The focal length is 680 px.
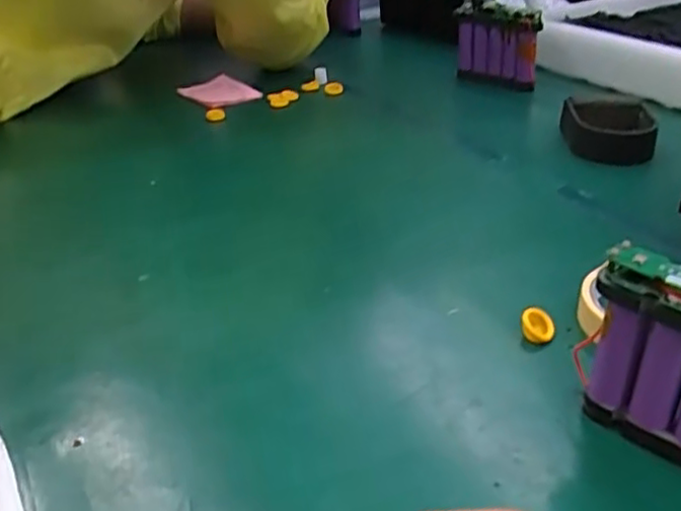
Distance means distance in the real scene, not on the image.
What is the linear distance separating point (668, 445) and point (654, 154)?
1.280 ft

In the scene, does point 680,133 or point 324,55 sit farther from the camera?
point 324,55

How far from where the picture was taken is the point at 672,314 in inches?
11.65

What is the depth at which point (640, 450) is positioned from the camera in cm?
33.3

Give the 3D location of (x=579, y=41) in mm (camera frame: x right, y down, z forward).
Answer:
(287, -258, 818)

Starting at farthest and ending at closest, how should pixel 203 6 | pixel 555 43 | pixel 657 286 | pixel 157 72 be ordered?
pixel 203 6 > pixel 157 72 > pixel 555 43 > pixel 657 286

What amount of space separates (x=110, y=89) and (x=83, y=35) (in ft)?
0.248

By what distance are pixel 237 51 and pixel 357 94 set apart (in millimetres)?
166

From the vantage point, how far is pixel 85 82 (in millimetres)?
860

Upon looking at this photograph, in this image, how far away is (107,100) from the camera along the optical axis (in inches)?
35.50

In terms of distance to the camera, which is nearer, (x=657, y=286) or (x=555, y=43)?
(x=657, y=286)

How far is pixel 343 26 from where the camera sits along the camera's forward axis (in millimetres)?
1073

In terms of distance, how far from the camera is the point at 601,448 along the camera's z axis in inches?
13.48

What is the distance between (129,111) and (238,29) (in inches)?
6.60

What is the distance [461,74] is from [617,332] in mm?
614

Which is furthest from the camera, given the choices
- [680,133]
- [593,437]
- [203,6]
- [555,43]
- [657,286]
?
[203,6]

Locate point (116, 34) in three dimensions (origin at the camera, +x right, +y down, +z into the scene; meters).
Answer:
(-0.281, -0.276, 0.850)

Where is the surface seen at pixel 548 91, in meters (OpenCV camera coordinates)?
(0.255, -0.201, 0.833)

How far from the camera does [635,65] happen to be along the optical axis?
2.697 feet

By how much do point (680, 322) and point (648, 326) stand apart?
0.016 metres

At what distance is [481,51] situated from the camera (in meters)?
0.846

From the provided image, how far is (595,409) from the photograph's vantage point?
1.135 ft
